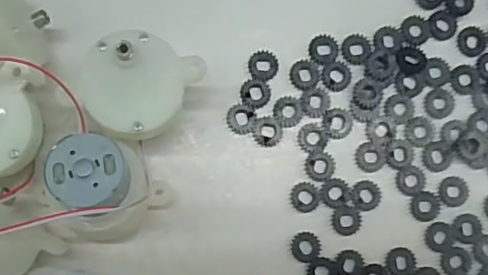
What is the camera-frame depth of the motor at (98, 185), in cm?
17.8
